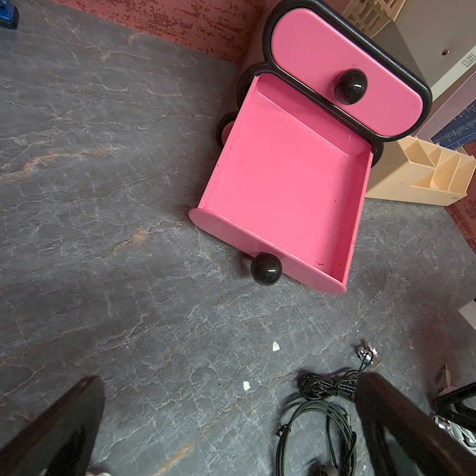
So if I just push forward from here, do I pass within 0.04 meters of the pink drawer near (285, 186)? Yes or no? Answer: no
The pink drawer near (285, 186) — how far ahead of the fingertips along the approach axis (meters)? Roughly is fine. Answer: Looks like 0.24 meters.
